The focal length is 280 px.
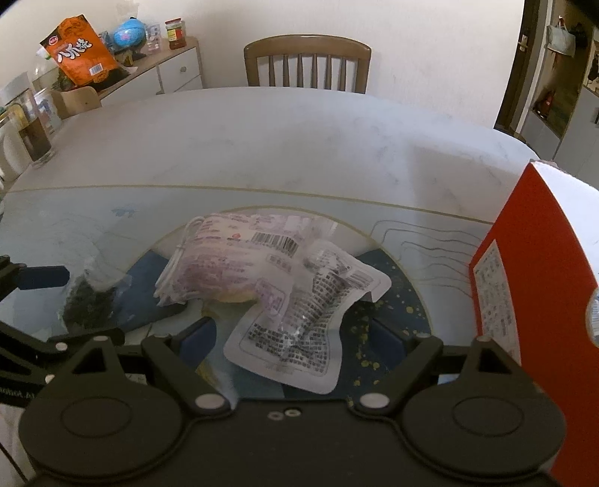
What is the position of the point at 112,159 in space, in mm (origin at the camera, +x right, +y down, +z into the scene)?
(-264, -141, 325)

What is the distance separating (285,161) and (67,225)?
0.882ft

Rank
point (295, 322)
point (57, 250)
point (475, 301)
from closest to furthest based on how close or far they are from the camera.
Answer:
point (295, 322), point (475, 301), point (57, 250)

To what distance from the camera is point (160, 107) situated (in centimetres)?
42.8

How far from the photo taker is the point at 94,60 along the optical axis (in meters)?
0.446

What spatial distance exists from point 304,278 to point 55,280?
216 millimetres

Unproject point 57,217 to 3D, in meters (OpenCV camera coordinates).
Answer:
(-0.300, -0.048, 0.256)

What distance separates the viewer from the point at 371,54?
821 mm

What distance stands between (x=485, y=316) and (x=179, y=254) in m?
0.232

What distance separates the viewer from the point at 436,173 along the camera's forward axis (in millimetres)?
283

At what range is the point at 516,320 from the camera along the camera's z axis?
0.124 meters

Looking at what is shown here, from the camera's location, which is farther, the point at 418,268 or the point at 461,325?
the point at 418,268

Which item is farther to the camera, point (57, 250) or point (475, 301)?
point (57, 250)

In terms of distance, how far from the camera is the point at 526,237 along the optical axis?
123 mm

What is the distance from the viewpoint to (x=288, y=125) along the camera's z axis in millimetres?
346

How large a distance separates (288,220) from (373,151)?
188 mm

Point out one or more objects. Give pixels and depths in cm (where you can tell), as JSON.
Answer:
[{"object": "flat white printed sachet", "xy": [300, 330], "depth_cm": 16.0}, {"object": "red cardboard box", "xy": [543, 285]}, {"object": "pink printed snack packet", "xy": [225, 270], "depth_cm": 15.2}]

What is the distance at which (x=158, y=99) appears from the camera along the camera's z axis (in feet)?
1.520
